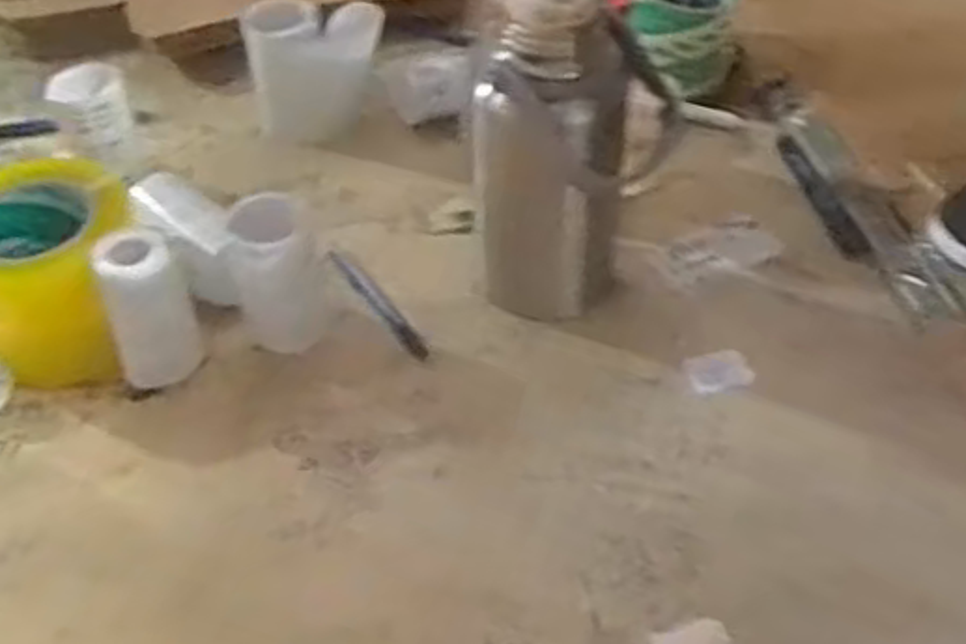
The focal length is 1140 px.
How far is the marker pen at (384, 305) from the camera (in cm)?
76.2
